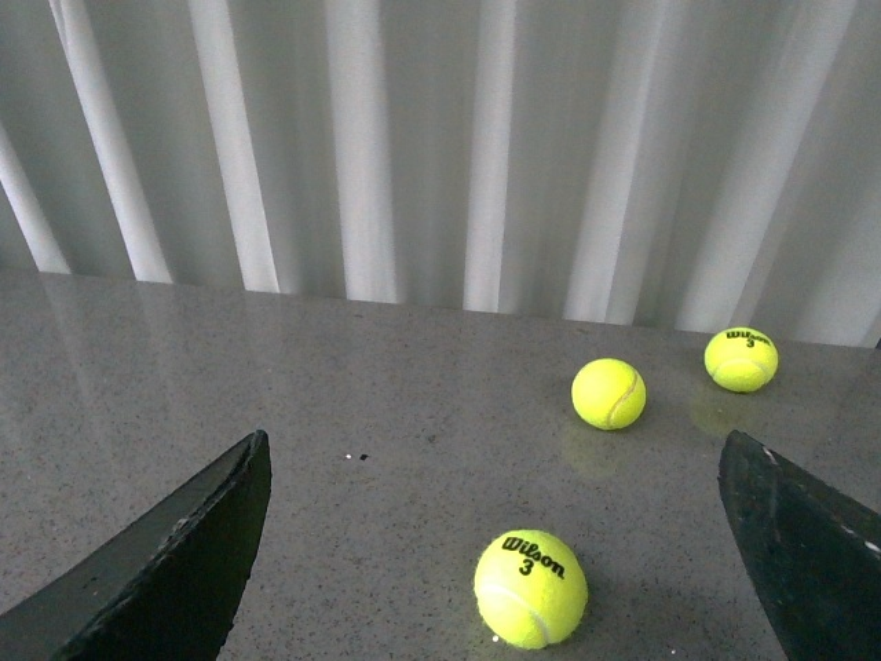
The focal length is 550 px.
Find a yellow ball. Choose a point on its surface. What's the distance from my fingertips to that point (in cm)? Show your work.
Where the fingertips would meet: at (488, 454), depth ≈ 10.2 cm
Yellow ball: at (529, 588), depth ≈ 31.9 cm
Ahead = object depth - fingertip depth = 31.9 - 10.2 = 21.7 cm
Right of the fingertips ≈ 4.3 cm
Down from the fingertips ≈ 12.4 cm
Straight-line distance = √(ahead² + right² + down²) = √(21.7² + 4.3² + 12.4²) = 25.4 cm
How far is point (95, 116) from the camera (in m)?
0.65
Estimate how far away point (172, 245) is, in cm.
75.8
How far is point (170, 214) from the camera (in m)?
0.73
